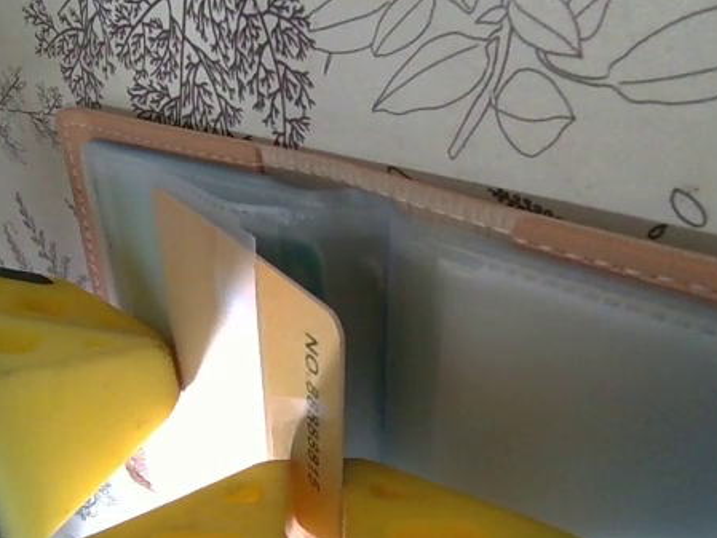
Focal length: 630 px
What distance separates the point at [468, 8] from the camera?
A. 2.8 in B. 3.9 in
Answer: A.
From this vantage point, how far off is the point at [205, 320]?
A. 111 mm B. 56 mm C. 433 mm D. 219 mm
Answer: A.
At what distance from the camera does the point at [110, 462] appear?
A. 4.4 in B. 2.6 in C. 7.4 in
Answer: A.
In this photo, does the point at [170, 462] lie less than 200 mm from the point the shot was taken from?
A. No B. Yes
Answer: B.
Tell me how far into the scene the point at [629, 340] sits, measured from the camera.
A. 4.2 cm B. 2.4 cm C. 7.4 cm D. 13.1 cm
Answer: C.
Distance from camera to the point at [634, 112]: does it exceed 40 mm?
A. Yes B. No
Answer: A.
